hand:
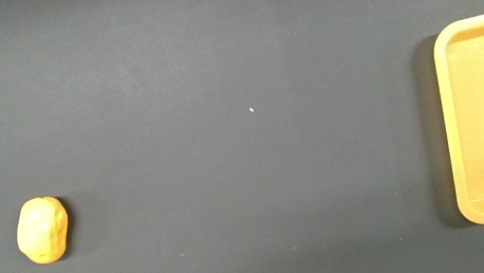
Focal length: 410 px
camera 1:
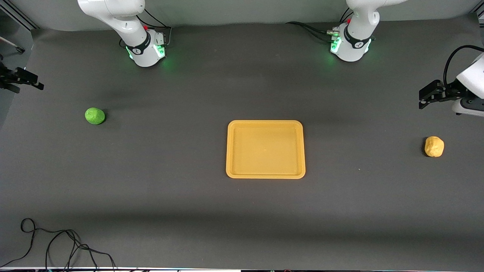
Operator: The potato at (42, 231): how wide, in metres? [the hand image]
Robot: My estimate is 0.065 m.
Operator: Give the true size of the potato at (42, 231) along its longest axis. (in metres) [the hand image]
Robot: 0.092 m or so.
